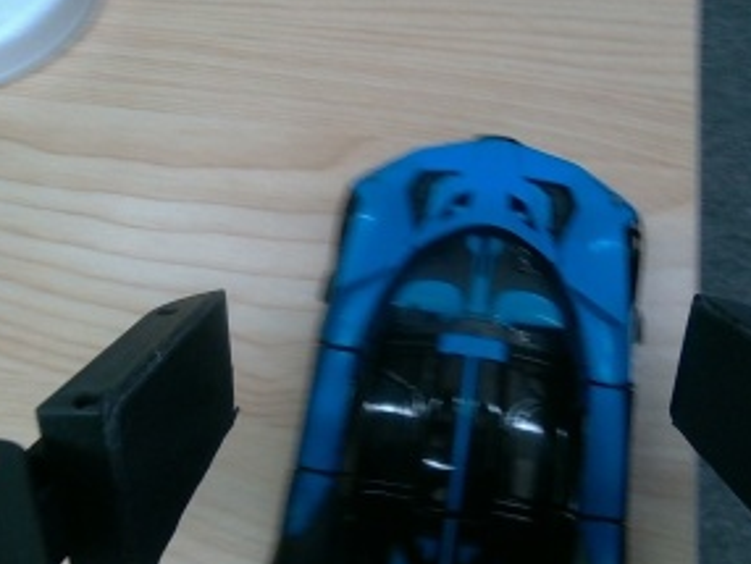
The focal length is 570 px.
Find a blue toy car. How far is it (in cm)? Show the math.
Location: (455, 510)
Opposite edges: (316, 370), (628, 385)
Size in the image = sqrt((628 - 316)**2 + (385 - 370)**2) = 312 px
Real size ~ 6.1 cm
Depth = focal length * real size / size in the image = 570 * 6.1 / 312 = 11.1 cm
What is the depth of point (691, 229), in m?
0.15
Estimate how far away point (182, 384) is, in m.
0.08
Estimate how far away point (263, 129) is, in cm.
17.1
